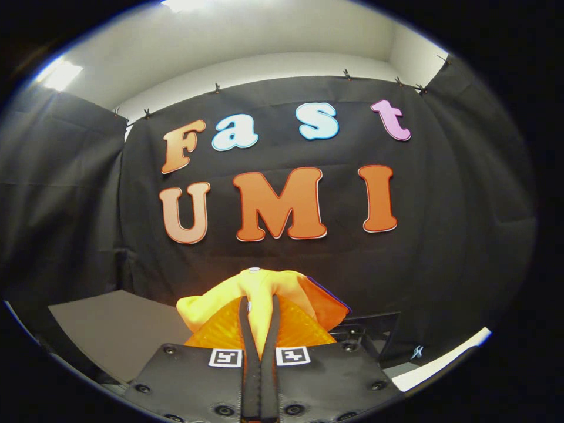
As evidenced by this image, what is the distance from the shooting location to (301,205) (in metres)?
0.76

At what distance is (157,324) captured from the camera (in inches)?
10.96

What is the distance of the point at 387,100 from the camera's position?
2.510ft

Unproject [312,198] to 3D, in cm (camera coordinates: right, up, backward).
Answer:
(12.5, 6.1, -75.3)

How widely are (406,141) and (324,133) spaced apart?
0.44 meters

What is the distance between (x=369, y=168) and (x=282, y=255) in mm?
560

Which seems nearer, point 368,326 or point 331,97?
point 368,326

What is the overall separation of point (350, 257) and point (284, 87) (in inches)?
41.06

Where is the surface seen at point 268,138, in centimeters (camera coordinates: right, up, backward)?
(-5.3, 38.2, -81.0)

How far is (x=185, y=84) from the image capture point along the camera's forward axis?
1154 millimetres

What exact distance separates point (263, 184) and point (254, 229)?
0.22 meters

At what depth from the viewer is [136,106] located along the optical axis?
3.971 ft

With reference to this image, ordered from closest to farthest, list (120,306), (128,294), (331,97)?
(120,306) < (128,294) < (331,97)

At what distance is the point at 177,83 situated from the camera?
1178 mm

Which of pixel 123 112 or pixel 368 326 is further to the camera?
pixel 123 112

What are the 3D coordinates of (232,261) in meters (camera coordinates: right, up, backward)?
(-0.210, -0.249, -0.770)

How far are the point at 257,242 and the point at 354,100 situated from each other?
967 mm

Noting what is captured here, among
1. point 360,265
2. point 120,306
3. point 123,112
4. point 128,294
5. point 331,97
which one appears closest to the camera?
point 120,306

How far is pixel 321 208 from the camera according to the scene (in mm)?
747

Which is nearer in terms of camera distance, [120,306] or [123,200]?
[120,306]

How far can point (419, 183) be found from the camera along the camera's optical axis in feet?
2.31

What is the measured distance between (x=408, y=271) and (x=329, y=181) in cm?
59.5

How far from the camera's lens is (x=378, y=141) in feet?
2.46
